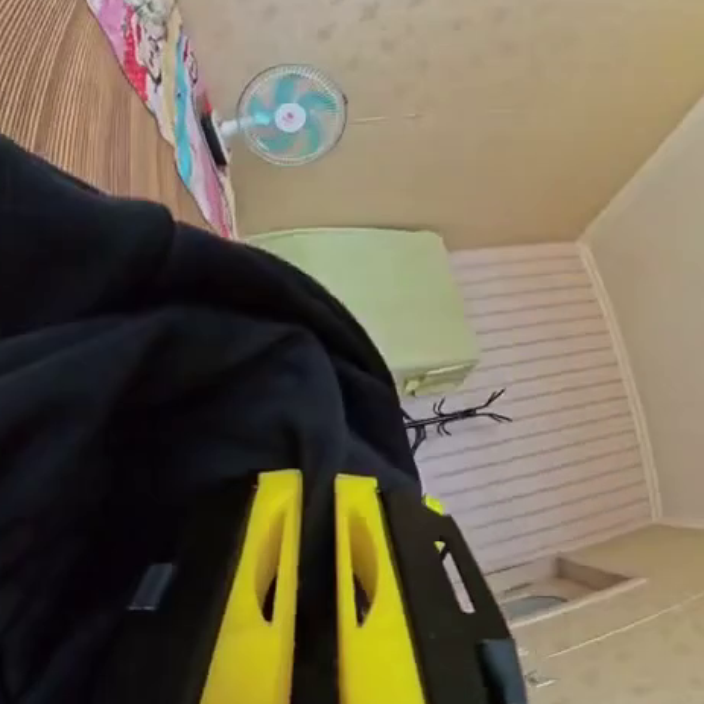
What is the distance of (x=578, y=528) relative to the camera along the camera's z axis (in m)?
2.91

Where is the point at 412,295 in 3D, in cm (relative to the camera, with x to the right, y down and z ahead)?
(39.4, -37.5, 284.9)

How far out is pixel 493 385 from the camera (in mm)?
3238

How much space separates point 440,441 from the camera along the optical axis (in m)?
3.11

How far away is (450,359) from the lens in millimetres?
2769

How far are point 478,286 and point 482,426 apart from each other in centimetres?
113.1

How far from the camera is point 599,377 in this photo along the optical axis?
10.711 ft

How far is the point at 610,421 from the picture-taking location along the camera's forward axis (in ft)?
10.37

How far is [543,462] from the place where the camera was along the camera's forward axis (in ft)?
10.05

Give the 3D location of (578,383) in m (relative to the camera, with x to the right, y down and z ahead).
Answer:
(1.826, 0.165, 3.246)

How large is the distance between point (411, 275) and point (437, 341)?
1.557ft

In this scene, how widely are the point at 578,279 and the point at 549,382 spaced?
39.30 inches

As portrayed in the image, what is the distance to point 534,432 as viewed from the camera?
123.33 inches

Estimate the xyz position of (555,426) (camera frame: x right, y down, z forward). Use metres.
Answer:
(1.602, 0.503, 3.146)

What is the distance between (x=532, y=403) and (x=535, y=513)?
844mm

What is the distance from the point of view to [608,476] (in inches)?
119.39
